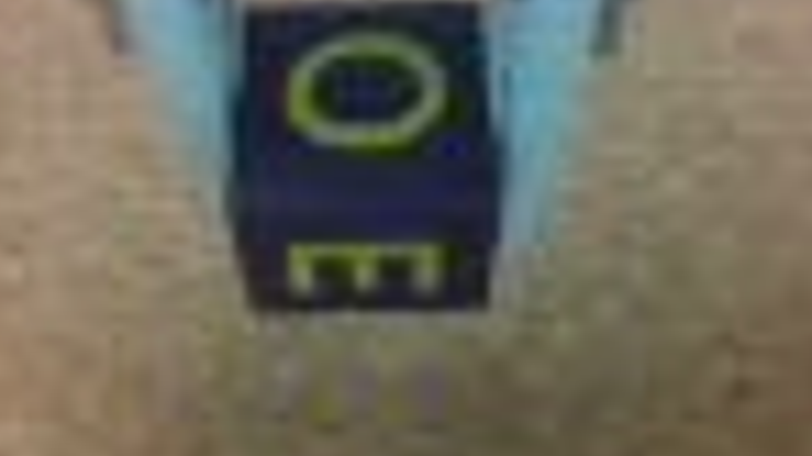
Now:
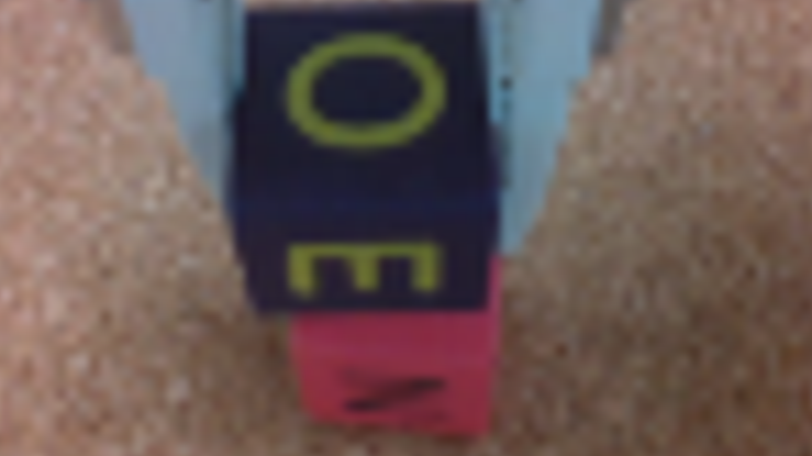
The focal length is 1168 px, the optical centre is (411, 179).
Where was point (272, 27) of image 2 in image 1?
moved
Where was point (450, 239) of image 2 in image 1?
moved
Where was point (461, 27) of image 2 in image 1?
moved
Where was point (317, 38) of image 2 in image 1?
moved
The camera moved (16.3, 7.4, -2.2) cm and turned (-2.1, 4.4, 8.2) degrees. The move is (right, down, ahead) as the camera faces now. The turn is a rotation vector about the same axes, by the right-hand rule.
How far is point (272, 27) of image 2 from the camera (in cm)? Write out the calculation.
Same point in image 1: it moved, so can't triangulate
Depth by eye ≈ 17.6 cm
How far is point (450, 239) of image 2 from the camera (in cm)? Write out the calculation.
Same point in image 1: it moved, so can't triangulate
Depth by eye ≈ 16.5 cm
